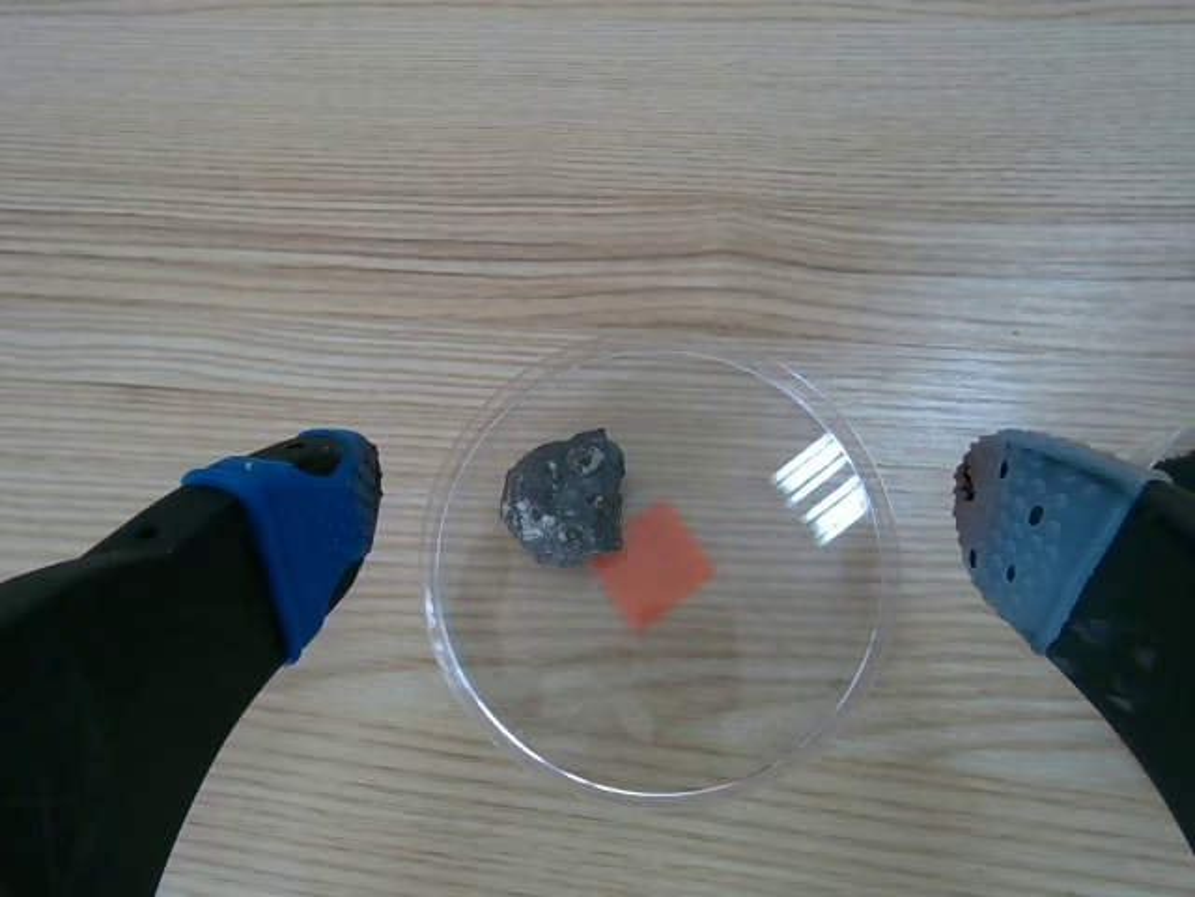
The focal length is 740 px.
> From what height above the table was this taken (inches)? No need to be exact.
6
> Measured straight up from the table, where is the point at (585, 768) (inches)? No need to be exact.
0
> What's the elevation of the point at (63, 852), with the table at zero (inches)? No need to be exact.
4
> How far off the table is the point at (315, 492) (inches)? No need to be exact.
3
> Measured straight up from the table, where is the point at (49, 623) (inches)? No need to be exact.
4
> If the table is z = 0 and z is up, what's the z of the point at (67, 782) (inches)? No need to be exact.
4
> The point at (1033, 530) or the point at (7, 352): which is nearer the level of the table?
point at (7, 352)
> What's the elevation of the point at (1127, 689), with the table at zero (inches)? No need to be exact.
3
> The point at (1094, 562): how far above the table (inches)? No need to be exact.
3
